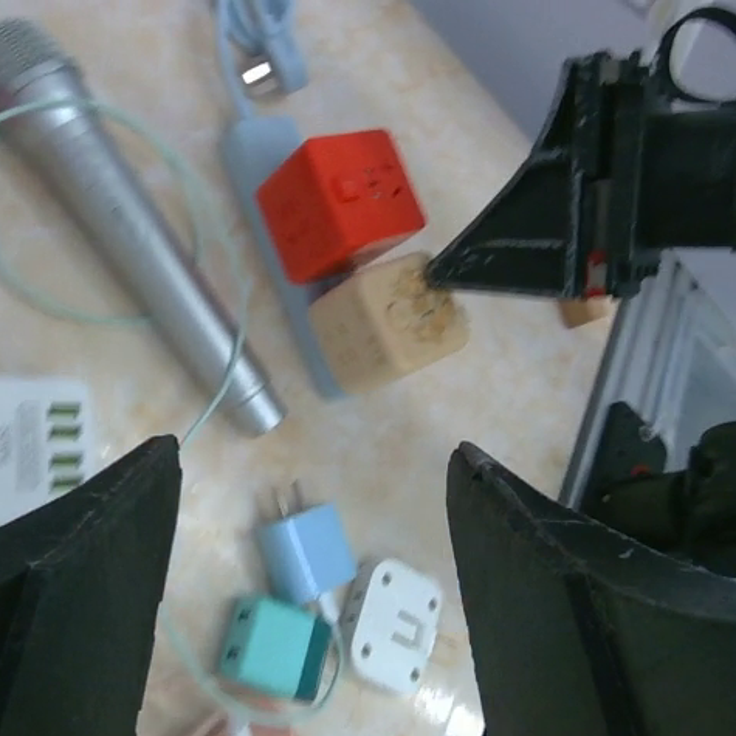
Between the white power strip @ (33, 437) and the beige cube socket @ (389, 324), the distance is one hundred seventy millimetres.
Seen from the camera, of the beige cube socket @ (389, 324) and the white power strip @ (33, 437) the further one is the beige cube socket.
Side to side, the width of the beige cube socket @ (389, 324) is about seventy-one millimetres.
